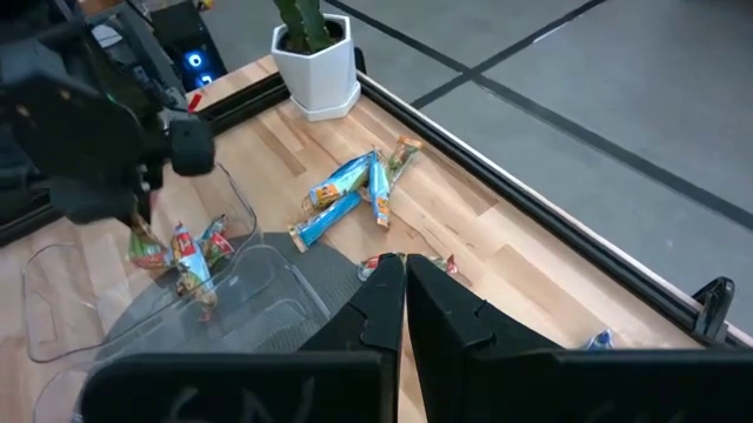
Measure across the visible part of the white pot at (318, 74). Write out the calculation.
True size: about 12.5 cm
Edges: (281, 73), (355, 62)
Size in the image = sqrt((355 - 281)^2 + (73 - 62)^2) = 75 px
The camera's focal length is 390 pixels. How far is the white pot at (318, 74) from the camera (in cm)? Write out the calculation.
Distance from the camera = focal length * true size / size in the image = 390 * 12.5 / 75 = 65.0 cm
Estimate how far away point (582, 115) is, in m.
1.84
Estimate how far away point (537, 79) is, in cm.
205.1
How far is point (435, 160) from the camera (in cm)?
60.6
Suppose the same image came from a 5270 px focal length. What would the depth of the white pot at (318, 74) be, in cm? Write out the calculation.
Distance from the camera = focal length * true size / size in the image = 5270 * 12.5 / 75 = 878.3 cm
